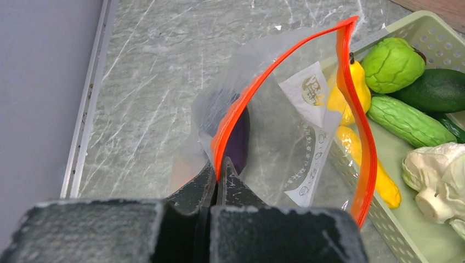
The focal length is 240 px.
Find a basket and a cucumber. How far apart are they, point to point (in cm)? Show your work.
Basket: at (421, 241), depth ≈ 30.0 cm
Cucumber: at (402, 120), depth ≈ 31.0 cm
Offset in the image plane ≈ 15.7 cm
Depth offset = 31.0 − 30.0 = 1.0 cm
Total distance = √(offset in the image plane² + depth offset²) = √(15.7² + 1.0²) = 15.7 cm
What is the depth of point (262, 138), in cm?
36.6
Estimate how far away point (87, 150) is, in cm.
39.1
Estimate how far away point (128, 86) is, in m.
0.42
